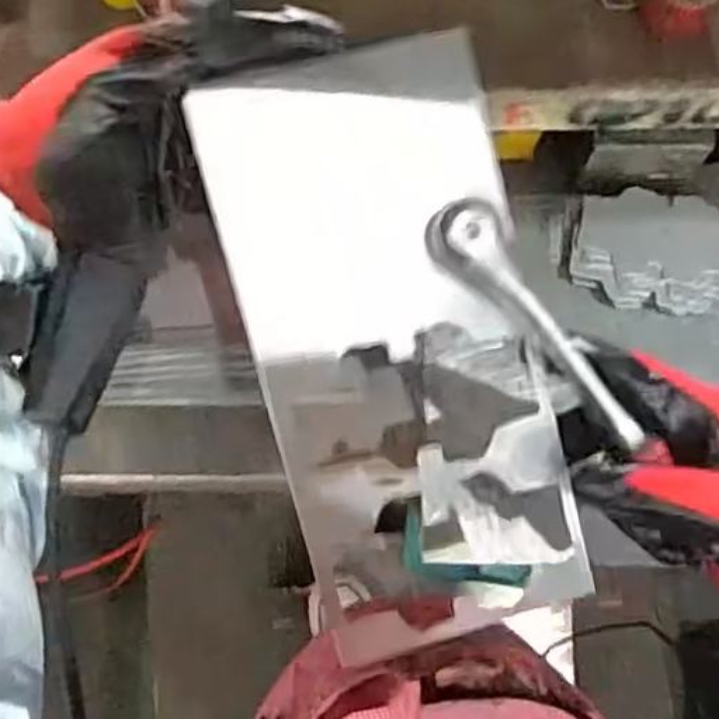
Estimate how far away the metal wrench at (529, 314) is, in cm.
37.7
